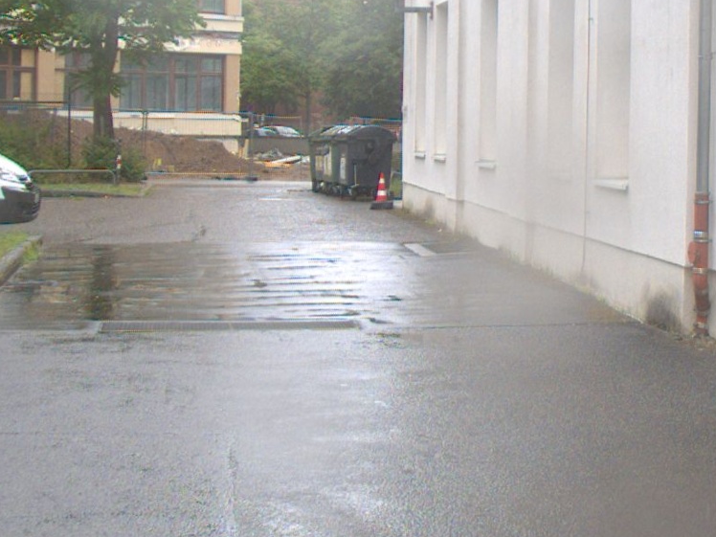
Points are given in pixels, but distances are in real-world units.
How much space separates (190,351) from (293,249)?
8237mm

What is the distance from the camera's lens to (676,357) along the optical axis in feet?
35.1

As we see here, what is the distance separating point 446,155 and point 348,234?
8.18 ft

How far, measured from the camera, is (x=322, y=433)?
8.17 metres

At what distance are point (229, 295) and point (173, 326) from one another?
2516 millimetres

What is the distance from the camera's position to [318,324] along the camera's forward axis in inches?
514

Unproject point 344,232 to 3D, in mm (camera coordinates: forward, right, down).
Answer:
(22556, -193, -512)

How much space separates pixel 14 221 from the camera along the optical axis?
21.1 m

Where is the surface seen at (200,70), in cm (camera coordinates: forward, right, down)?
(6956, -698, -842)

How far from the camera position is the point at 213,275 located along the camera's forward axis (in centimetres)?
1701

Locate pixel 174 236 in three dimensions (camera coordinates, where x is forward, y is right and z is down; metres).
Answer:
(21.81, -2.52, -0.43)

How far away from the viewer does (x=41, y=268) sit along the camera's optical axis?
17.7m

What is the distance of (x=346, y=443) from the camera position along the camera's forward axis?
25.9 ft

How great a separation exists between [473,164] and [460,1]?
224 centimetres

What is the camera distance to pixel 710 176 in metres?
11.6

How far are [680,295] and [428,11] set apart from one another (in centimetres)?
1302

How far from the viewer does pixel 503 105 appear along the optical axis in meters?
19.0
